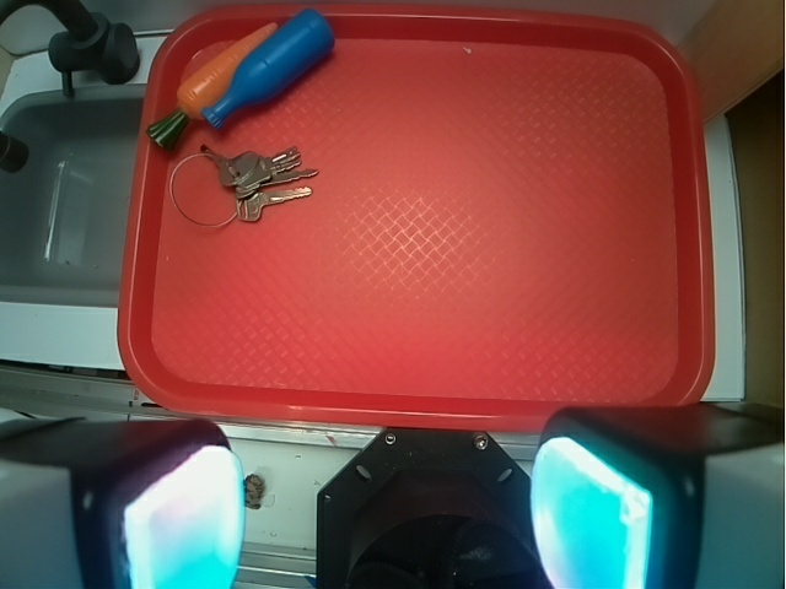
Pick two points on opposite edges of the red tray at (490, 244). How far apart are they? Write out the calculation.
Actual size ~ 42.1 cm
Edge pixels: (131, 206), (709, 227)
Apparent size = sqrt((709 - 131)**2 + (227 - 206)**2) = 578 px
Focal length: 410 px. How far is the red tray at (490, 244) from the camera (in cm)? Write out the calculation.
Depth = focal length * actual size / apparent size = 410 * 42.1 / 578 = 29.9 cm
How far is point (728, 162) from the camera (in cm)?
29.2
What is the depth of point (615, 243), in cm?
28.6
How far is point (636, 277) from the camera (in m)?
0.283
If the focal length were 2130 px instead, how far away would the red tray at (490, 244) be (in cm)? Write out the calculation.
Depth = focal length * actual size / apparent size = 2130 * 42.1 / 578 = 155.1 cm
